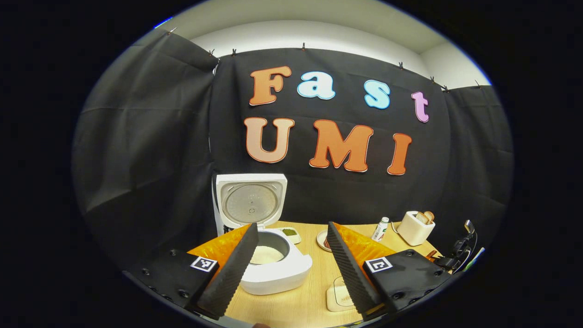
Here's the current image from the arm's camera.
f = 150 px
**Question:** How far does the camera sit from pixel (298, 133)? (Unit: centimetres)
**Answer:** 86.5cm.

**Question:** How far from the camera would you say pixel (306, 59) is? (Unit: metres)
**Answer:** 0.768m.

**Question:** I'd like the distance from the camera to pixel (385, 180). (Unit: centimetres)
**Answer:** 82.8cm.

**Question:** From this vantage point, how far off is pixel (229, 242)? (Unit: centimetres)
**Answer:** 10.0cm.

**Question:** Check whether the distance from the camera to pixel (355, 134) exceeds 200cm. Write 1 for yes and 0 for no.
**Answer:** 0

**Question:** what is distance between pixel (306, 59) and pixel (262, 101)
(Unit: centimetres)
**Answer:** 46.7cm.

